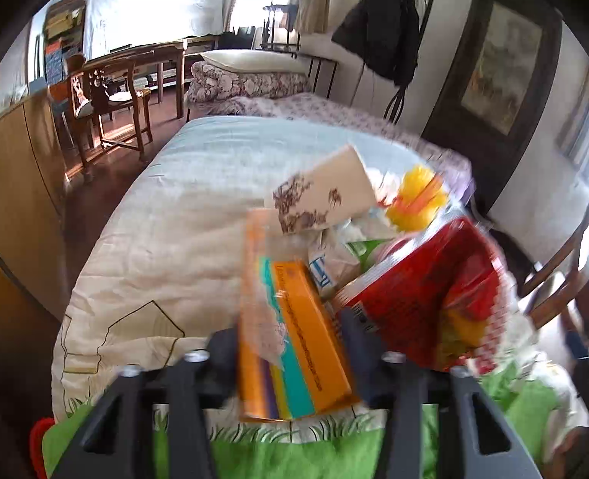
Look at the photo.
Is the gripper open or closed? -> The gripper is open, with its jaws visibly apart.
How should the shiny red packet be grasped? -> Gently, to avoid crushing or tearing it.
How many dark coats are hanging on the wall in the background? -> There is one dark coat hanging in the background.
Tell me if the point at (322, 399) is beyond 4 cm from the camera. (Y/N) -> Y
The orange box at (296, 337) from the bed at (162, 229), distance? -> The distance separating the orange box at (296, 337) and the bed at (162, 229) is roughly 14.3 cm.
